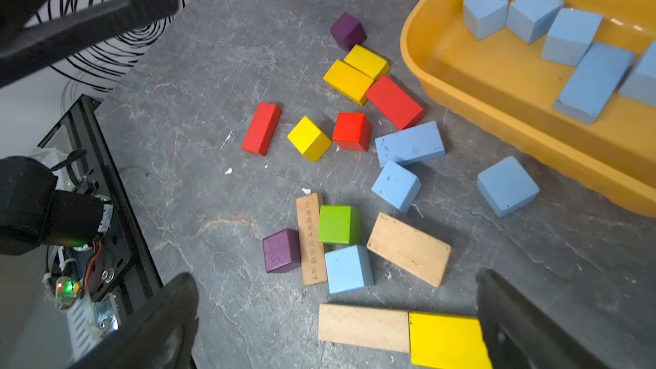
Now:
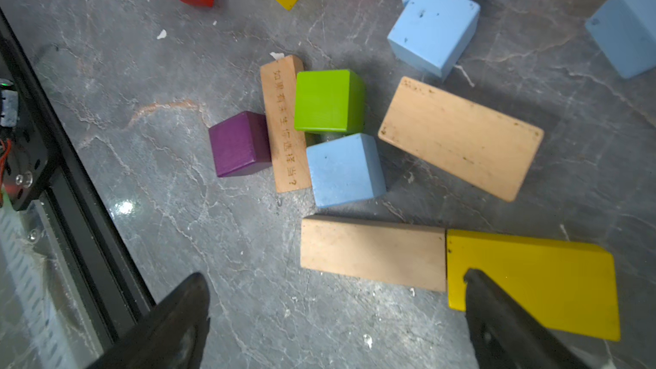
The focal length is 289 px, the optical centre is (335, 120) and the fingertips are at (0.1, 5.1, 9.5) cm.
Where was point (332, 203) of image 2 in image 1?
[339, 292]
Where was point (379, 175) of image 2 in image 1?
[369, 273]
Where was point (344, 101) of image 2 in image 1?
[348, 224]
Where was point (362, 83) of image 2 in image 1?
[359, 213]
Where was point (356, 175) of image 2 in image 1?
[354, 273]
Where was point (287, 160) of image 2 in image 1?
[311, 262]
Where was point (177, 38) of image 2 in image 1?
[239, 174]
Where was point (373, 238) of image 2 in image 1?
[365, 316]
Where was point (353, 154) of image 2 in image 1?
[352, 258]
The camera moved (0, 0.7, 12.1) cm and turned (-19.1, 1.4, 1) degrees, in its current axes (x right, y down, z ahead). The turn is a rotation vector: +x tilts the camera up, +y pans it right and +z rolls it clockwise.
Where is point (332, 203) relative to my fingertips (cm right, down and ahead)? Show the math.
In image 1: (339, 292)
Lens distortion: small, but non-square pixels can throw off triangulation
Estimated depth ≈ 13.8 cm
Right of the camera ≈ -0.2 cm
Down from the camera ≈ 3.7 cm
Offset = (right, down, depth) − fingertips = (-0.2, 3.7, 13.8) − (0.1, 5.1, 9.5) = (-0.3, -1.4, 4.3) cm
Between the fingers? no
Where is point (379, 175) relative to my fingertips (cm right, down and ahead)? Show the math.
In image 1: (369, 273)
Lens distortion: small
With the camera's turn undone = (369, 273) rotated by (19.1, -1.4, -1) degrees = (360, 164)
Disparity in x = 360 − 379 = -19 px
Pixels from centre = 360 − 335 = 25 px
Depth = (focal length × move right − pixels from centre × move ahead) ÷ disparity = (289 × 0 − 25 × 12.1) ÷ (-19) = (0 − 302.5) ÷ (-19) = -302.5 ÷ (-19) = 15.9 cm
Right of the camera ≈ 2.4 cm
Down from the camera ≈ 2.8 cm
Offset = (right, down, depth) − fingertips = (2.4, 2.8, 15.9) − (0.1, 5.1, 9.5) = (2.3, -2.3, 6.4) cm
Between the fingers? no
